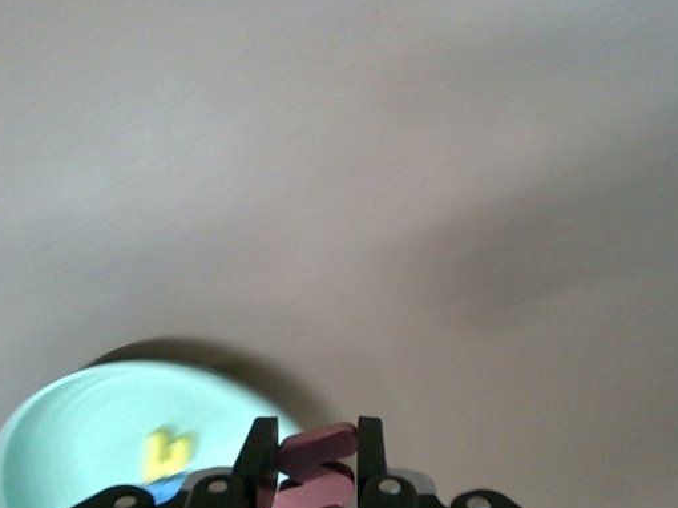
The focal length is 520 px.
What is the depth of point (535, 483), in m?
0.301
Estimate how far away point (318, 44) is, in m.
0.236
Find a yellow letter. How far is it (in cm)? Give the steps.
Location: (166, 454)
Edges: (163, 476), (172, 430)
Span in the image = sqrt((172 - 163)**2 + (476 - 430)**2) = 47 px
Physical span ~ 2.9 cm
Depth = focal length * physical span / span in the image = 520 * 2.9 / 47 = 32.1 cm
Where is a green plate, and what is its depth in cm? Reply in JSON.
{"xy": [65, 442], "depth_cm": 30.6}
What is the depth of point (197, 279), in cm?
27.5
